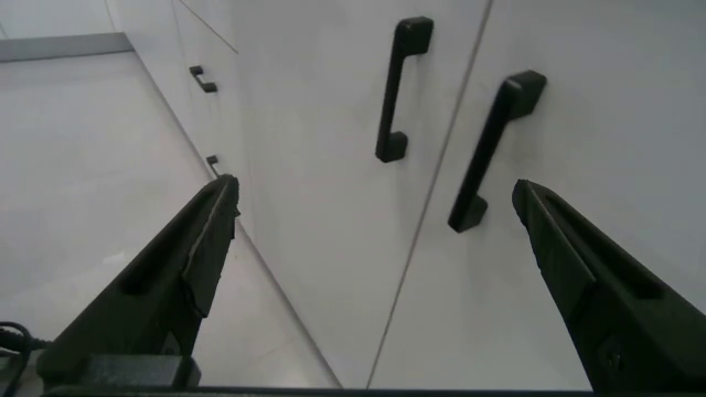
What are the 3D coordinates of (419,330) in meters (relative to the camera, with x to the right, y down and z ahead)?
(0.063, 0.127, 0.342)

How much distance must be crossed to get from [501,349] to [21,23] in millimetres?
1941

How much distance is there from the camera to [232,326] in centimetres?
77.9

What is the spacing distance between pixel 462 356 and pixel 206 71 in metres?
0.67

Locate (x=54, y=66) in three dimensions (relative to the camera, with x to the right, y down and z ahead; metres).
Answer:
(-1.304, -0.567, 1.574)

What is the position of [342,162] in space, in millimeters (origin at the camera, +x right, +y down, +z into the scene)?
(-10, -33, 357)

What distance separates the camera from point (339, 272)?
449 millimetres

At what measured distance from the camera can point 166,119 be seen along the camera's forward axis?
134.3 cm

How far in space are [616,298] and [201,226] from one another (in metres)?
0.10

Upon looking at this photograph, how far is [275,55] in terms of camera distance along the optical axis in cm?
40.9

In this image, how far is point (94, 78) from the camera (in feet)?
5.01

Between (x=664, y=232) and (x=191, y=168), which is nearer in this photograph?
(x=664, y=232)

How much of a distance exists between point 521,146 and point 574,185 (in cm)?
3.5

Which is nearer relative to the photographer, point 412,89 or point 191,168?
point 412,89

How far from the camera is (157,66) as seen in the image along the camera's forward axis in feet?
3.83

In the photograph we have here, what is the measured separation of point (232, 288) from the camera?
0.85 metres

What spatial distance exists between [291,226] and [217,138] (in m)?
0.37

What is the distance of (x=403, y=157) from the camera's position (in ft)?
0.93

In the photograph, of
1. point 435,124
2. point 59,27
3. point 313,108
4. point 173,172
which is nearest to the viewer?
point 435,124

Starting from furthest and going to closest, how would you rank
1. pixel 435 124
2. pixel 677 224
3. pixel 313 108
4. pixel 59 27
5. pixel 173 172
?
pixel 59 27 → pixel 173 172 → pixel 313 108 → pixel 435 124 → pixel 677 224

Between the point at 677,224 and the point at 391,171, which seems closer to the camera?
the point at 677,224

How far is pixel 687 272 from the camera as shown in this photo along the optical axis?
0.15 meters

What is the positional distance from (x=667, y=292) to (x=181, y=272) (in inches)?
4.19
